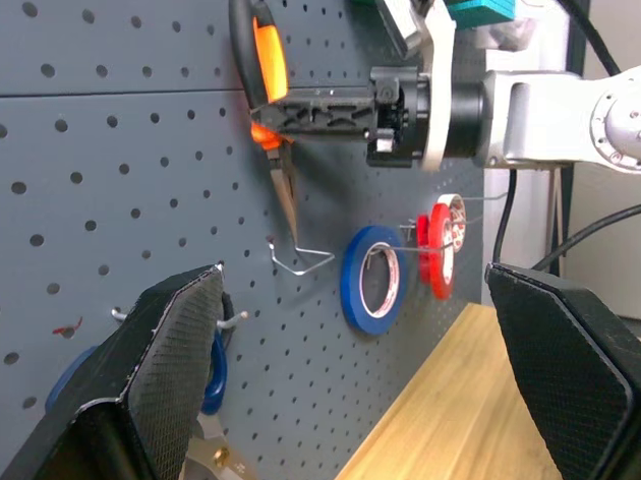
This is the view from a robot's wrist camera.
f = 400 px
A string stretched from the spot at (154, 406) to the spot at (164, 160) would measure 19 cm.
A string stretched from the spot at (280, 57) to the spot at (371, 120) would measure 7 cm.
A string stretched from the spot at (349, 414) to the spot at (201, 165) would measure 30 cm.
The spot at (280, 57) sits 24 cm from the camera.
The spot at (596, 465) sits 6 cm from the camera.
